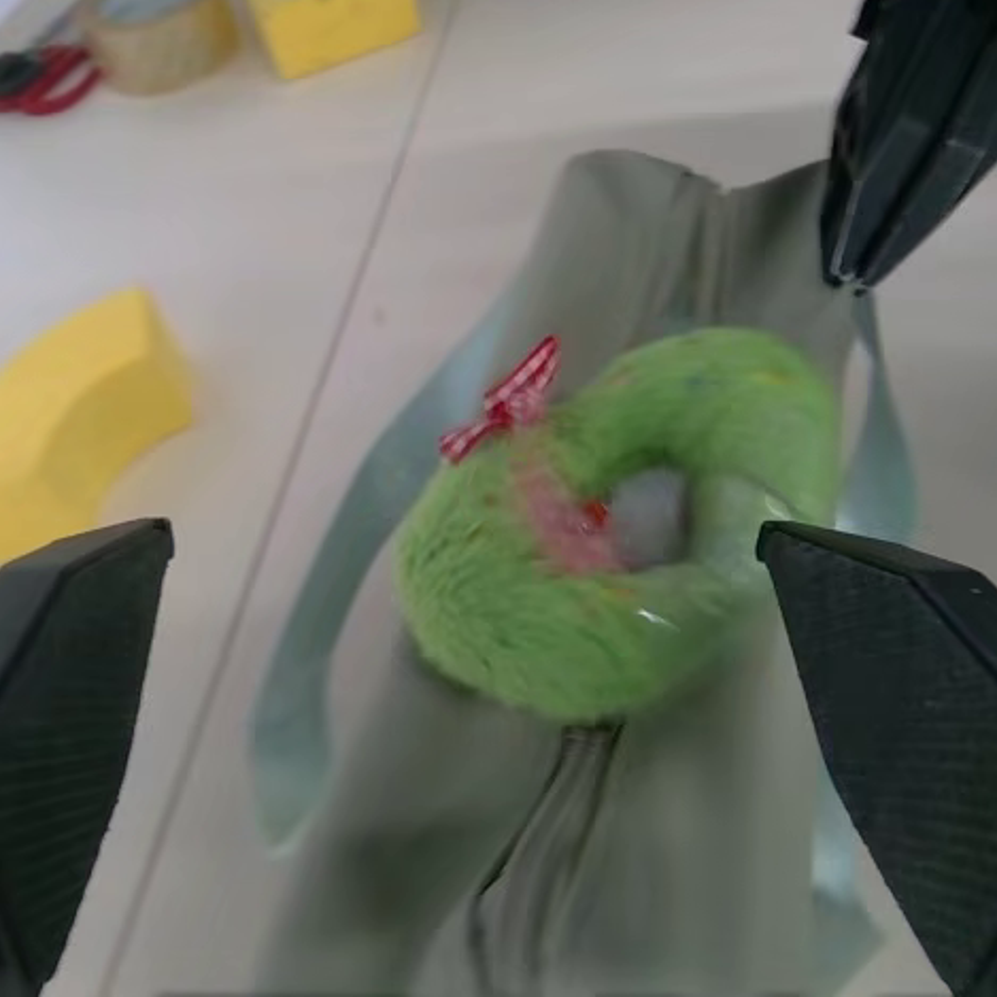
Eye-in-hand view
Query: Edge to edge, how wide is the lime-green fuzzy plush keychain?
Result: Probably around 3.0 inches.
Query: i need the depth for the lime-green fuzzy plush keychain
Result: Around 4.8 inches.
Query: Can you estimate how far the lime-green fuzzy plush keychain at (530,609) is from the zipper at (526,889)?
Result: It's about 1.5 inches.
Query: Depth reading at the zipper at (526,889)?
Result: Somewhere near 4.5 inches.
